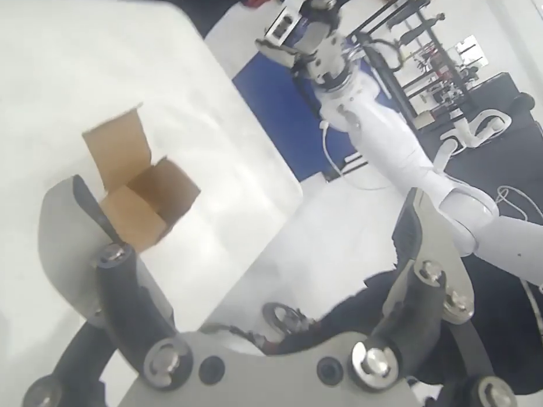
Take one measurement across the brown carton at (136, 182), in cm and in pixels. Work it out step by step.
True size ≈ 14.5 cm
Edge pixels: (94, 128), (171, 228)
Size in pixels = √((171 − 94)² + (228 − 128)²) = 126 px
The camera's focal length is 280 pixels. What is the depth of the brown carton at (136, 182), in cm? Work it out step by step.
Depth = focal length × true size / size in pixels = 280 × 14.5 / 126 = 32.2 cm
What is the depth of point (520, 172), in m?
3.60
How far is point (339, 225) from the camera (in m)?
2.05
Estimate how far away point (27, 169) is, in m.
0.34
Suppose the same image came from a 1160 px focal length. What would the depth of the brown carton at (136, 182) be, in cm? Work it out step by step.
Depth = focal length × true size / size in pixels = 1160 × 14.5 / 126 = 133.5 cm
